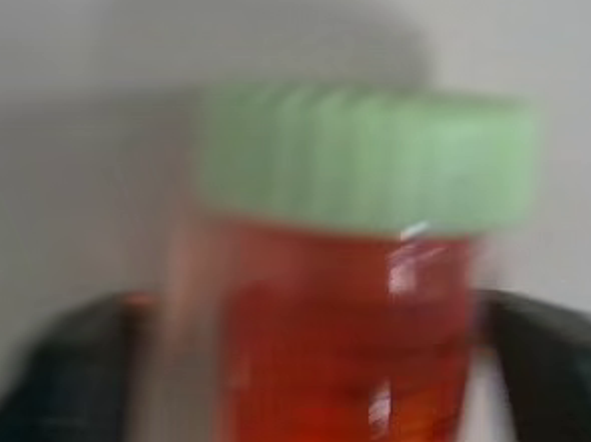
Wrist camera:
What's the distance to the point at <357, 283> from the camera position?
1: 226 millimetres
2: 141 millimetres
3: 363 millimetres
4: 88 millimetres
4: 88 millimetres
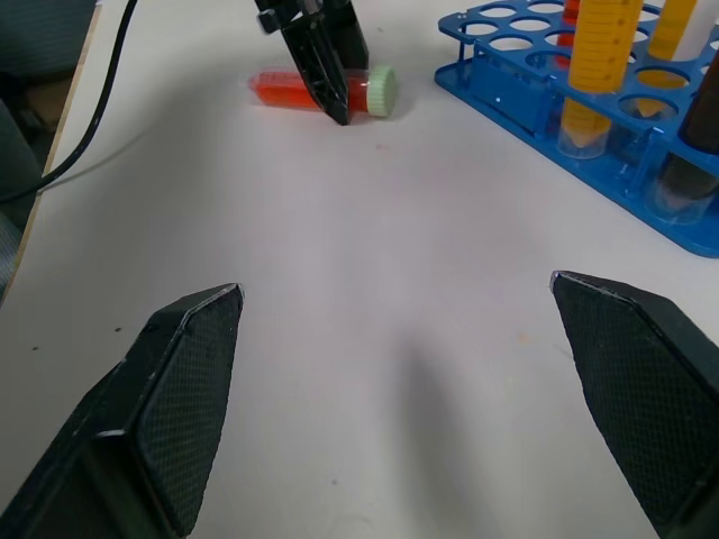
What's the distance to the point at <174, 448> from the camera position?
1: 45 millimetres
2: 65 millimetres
2: 65 millimetres
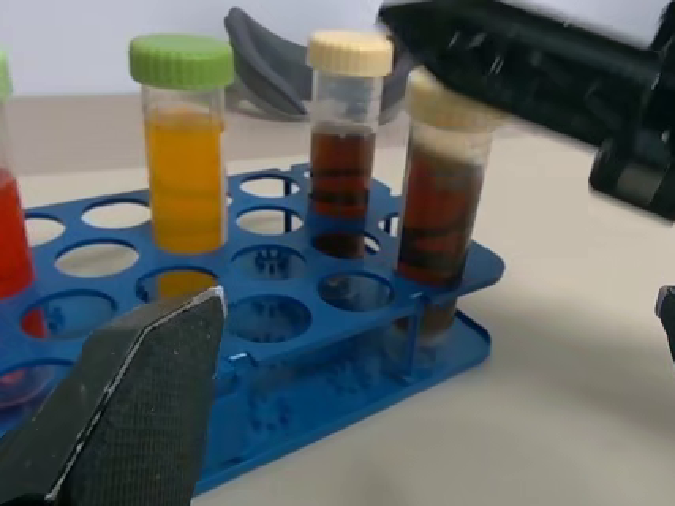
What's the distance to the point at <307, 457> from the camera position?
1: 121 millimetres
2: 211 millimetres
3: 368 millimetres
2: 211 millimetres
